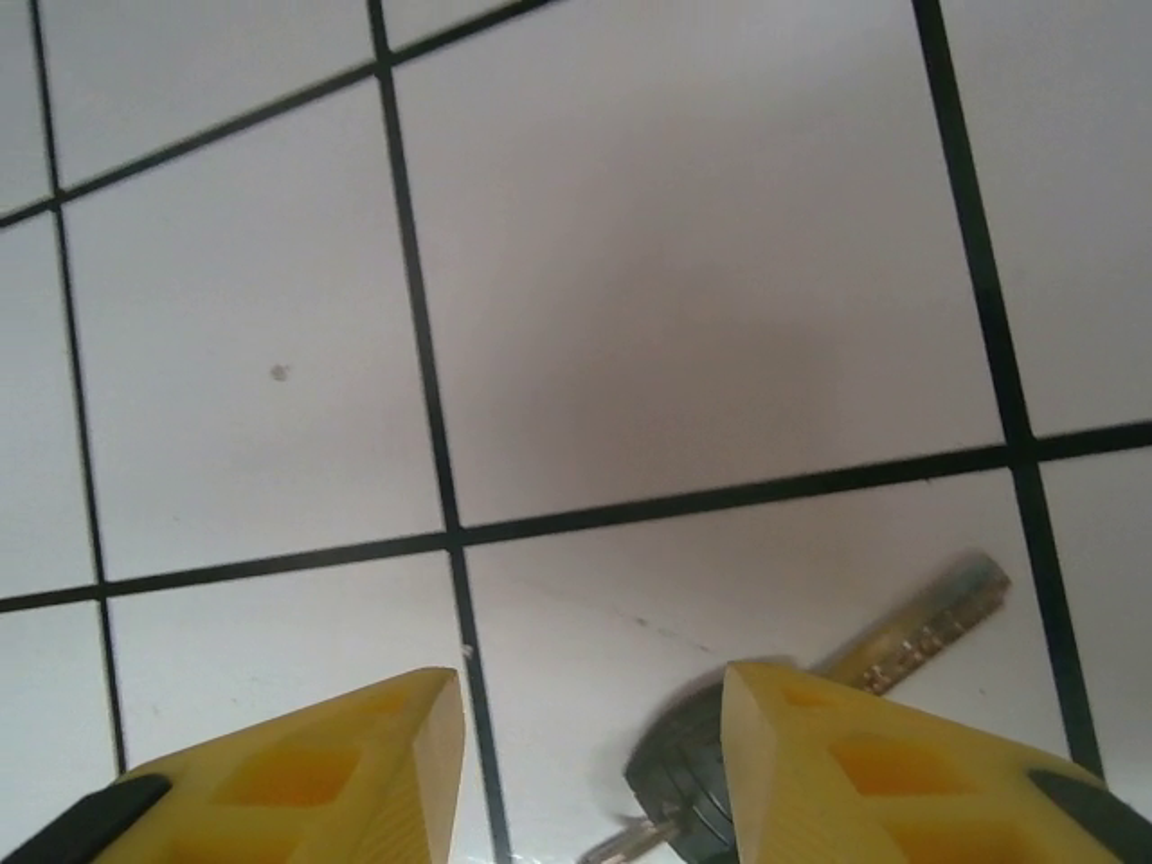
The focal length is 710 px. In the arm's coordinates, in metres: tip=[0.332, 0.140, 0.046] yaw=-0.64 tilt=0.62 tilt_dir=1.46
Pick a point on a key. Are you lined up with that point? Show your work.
Key: at (681, 778)
Going straight down, the gripper lands at: (659, 642)
Gap right in the picture ~ 0.004 m
Gap up in the picture ~ -0.023 m
Picture right, in the arm's axes = (cos(yaw), sin(yaw)) = (cos(-0.64), sin(-0.64)) = (0.802, -0.597)
Picture up, in the arm's axes = (-sin(yaw), cos(yaw)) = (0.597, 0.802)
Move = gap right * picture right + gap up * picture up = 0.004 * (0.802, -0.597) + (-0.023) * (0.597, 0.802) = (-0.011, -0.021) m
New position = tip + move = (0.332, 0.140) + (-0.011, -0.021) = (0.321, 0.119) m
Length of the move = sqrt((-0.011)**2 + (-0.021)**2) = 0.024 m
Lined up (within 0.02 m)? 0.024 >= 0.02, so no
